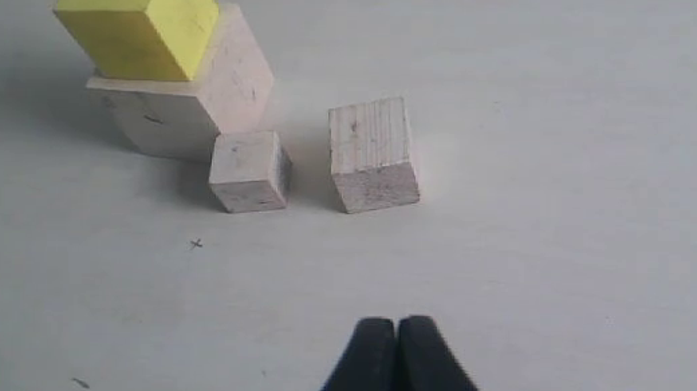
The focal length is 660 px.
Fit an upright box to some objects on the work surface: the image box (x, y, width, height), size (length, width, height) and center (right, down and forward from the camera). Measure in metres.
- wooden block: [330, 98, 90, 115]; [0.051, 0.049, 0.049]; [0.019, -0.022, 0.418] m
- wooden block: [209, 131, 82, 82]; [0.043, 0.039, 0.039]; [-0.060, -0.013, 0.441] m

